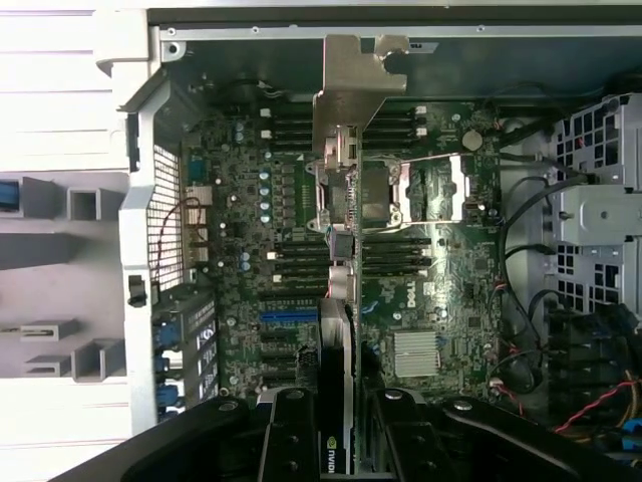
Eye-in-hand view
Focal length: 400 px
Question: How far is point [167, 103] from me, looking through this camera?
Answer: About 26.2 centimetres.

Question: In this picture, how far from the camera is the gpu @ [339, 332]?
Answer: About 14.0 centimetres.

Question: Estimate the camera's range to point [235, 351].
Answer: About 39.0 centimetres.

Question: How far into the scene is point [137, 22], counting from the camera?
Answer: About 23.1 centimetres.

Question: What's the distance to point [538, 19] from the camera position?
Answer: About 24.0 centimetres.

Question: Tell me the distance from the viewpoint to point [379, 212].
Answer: About 38.7 centimetres.

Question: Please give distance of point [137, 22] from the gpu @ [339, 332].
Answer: About 21.9 centimetres.

